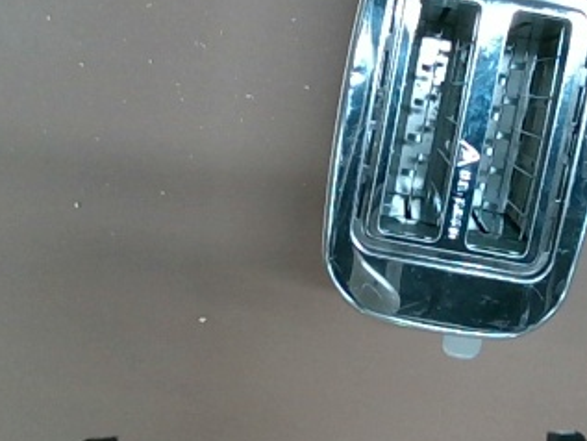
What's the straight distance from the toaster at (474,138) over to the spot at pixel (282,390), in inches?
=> 12.8 inches
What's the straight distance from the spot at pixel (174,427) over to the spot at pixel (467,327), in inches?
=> 13.3 inches
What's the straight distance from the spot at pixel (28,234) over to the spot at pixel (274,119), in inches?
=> 9.3 inches
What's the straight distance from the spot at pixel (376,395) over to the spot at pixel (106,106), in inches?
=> 13.2 inches
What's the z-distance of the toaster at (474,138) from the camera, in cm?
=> 40.0 centimeters
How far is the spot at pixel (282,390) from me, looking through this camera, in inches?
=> 25.1 inches
